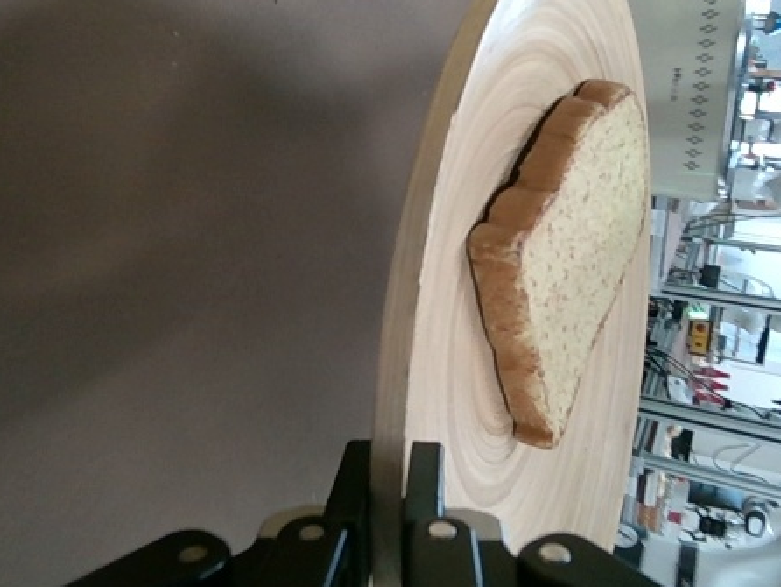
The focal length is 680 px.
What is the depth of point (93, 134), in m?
0.222
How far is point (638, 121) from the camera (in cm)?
31.2
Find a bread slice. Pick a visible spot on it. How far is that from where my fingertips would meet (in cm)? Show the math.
Where the fingertips would meet: pixel (392, 508), depth ≈ 16.4 cm
Bread slice: pixel (552, 251), depth ≈ 24.5 cm
Forward = object depth - fingertip depth = 24.5 - 16.4 = 8.1 cm
Right of the fingertips ≈ 5.3 cm
Down from the fingertips ≈ -6.2 cm
Straight-line distance = √(forward² + right² + down²) = √(8.1² + 5.3² + (-6.2)²) = 11.5 cm
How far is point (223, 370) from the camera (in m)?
0.294
